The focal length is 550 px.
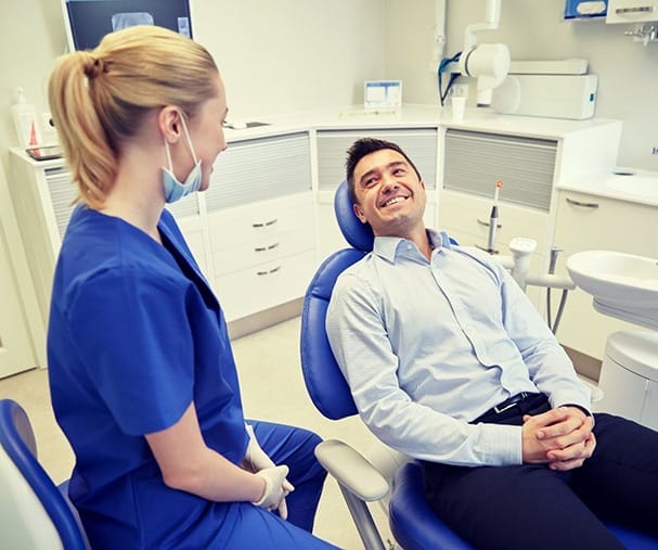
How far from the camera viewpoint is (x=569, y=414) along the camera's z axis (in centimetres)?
119

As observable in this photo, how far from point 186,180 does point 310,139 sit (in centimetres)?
187

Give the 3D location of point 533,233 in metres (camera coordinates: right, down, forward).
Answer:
(0.88, -0.18, 2.38)

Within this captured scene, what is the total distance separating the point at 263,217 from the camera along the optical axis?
268 centimetres

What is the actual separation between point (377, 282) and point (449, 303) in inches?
7.2

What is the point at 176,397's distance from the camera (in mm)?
848

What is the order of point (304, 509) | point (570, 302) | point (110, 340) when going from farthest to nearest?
point (570, 302)
point (304, 509)
point (110, 340)

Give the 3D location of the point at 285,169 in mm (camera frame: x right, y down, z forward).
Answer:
(-211, -512, 2689)

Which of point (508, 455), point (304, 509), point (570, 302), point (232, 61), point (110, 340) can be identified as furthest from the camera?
point (232, 61)

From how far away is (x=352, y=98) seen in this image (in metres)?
3.42

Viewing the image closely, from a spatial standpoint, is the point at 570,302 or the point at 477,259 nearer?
the point at 477,259

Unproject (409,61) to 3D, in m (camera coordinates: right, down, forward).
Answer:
(0.48, -1.29, 3.32)

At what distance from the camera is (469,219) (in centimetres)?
267

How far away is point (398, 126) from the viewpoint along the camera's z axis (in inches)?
106

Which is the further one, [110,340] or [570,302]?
[570,302]

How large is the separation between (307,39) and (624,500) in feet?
9.07

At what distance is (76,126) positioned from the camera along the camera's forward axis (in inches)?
33.0

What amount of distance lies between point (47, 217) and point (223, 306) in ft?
2.94

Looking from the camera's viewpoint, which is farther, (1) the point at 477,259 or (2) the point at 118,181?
(1) the point at 477,259

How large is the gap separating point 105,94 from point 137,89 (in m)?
0.05

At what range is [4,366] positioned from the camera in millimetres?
2570

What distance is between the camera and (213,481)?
939 millimetres

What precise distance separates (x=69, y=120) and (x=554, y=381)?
3.80 ft
